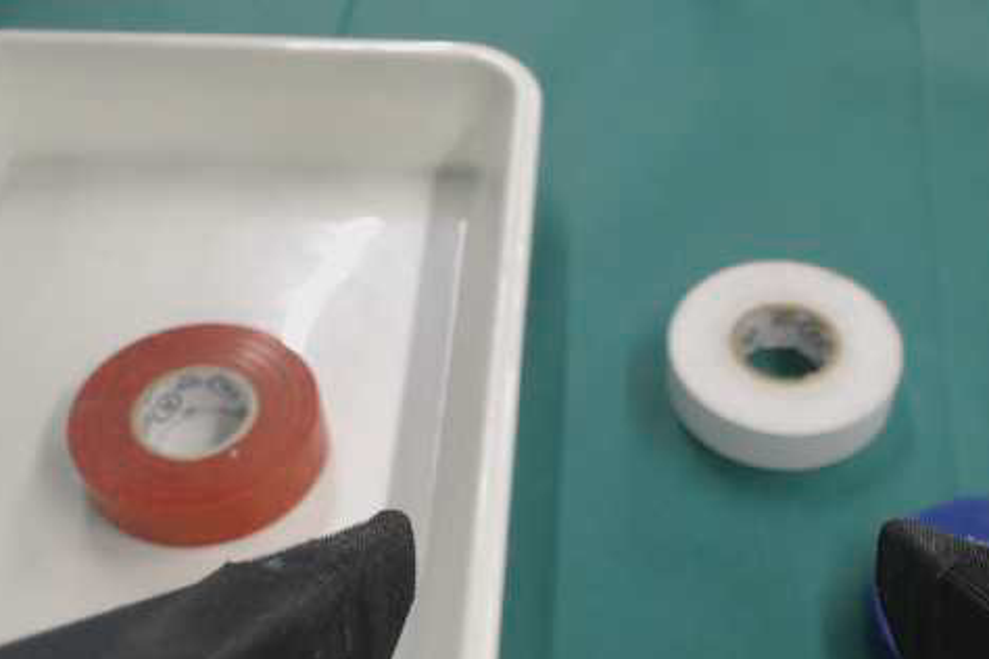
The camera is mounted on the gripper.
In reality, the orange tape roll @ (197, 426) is 7 cm wide.
